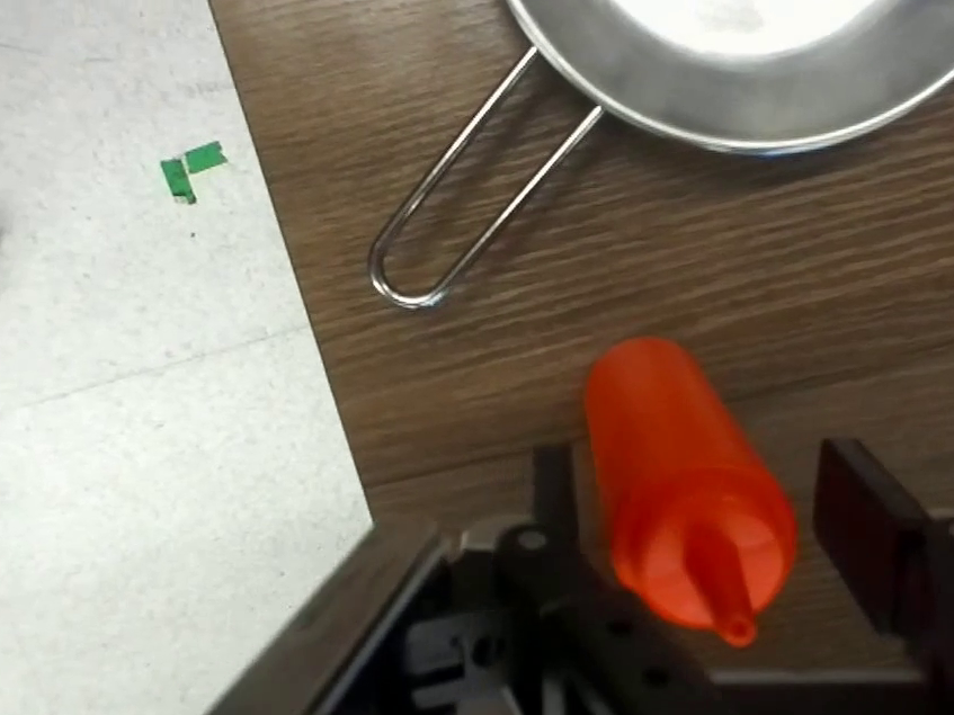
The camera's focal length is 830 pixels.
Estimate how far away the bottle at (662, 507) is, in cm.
16.5
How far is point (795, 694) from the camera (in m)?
0.095
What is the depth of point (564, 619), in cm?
10.1
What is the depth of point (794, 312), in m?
0.229
